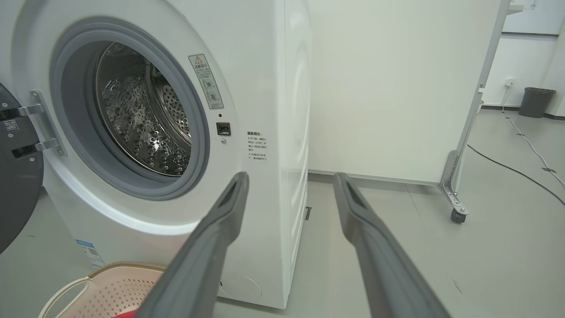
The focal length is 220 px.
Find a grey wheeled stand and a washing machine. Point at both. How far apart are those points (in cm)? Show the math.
Grey wheeled stand: at (460, 212), depth ≈ 77.4 cm
Washing machine: at (156, 87), depth ≈ 73.1 cm
Offset across the image ≈ 117.5 cm
Depth offset = 77.4 − 73.1 = 4.3 cm
Straight-line distance = √(offset across the image² + depth offset²) = √(117.5² + 4.3²) = 117.6 cm
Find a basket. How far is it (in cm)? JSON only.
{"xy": [118, 285], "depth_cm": 49.2}
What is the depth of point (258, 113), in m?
0.302
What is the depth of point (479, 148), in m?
1.434
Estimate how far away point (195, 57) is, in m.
0.301
